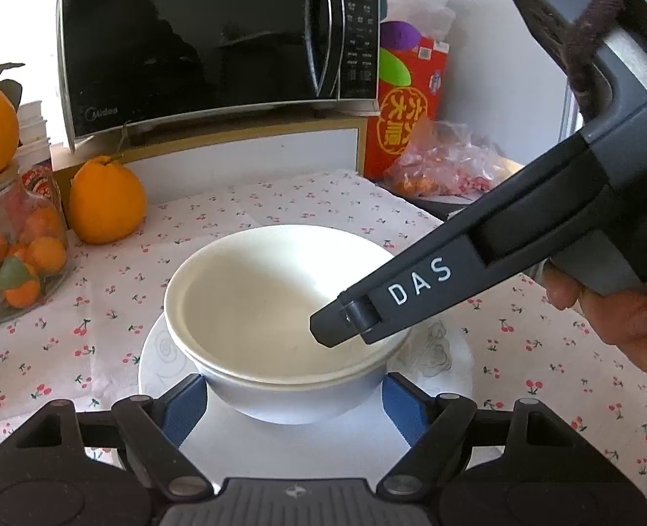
Point to any stacked bowls.
Answer:
x=277, y=304
How far back from the lens is the surface at x=562, y=89?
Answer:
59.5 centimeters.
Which is farther away in this picture, the surface at x=310, y=75 or the surface at x=119, y=373?
Answer:
The surface at x=310, y=75.
